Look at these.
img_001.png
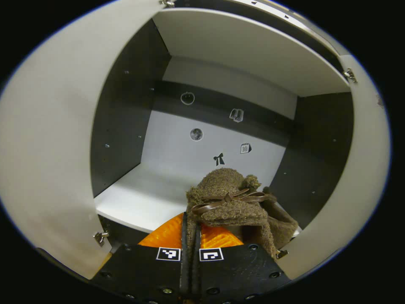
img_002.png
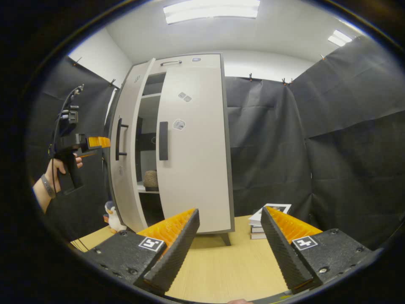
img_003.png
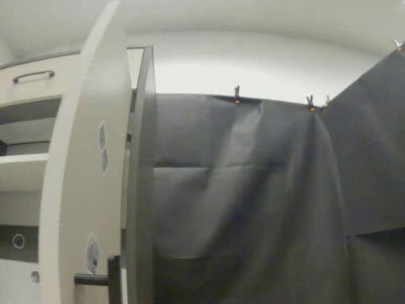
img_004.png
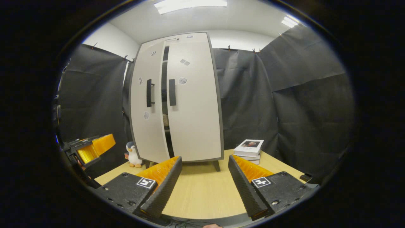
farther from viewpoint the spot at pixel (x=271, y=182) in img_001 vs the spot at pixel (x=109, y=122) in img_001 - the spot at pixel (x=271, y=182) in img_001
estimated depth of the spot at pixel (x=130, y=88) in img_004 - 18.4in
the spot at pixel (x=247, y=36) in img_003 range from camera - 69.6in
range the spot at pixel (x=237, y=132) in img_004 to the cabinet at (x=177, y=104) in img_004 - 33.3in
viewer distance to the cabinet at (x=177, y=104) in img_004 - 18.6in
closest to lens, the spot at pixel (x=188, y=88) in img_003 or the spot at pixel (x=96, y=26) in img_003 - the spot at pixel (x=96, y=26) in img_003
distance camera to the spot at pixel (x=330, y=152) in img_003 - 41.6in
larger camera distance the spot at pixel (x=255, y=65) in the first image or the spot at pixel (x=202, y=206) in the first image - the spot at pixel (x=255, y=65) in the first image
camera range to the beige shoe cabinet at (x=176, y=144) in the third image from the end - 18.5in
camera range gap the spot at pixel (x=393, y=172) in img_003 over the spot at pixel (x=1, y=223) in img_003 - 4.9in
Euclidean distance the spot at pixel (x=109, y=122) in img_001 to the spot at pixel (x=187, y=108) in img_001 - 9.5in
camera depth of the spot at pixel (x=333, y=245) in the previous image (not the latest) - 34.2in
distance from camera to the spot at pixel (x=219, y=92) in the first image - 14.2in
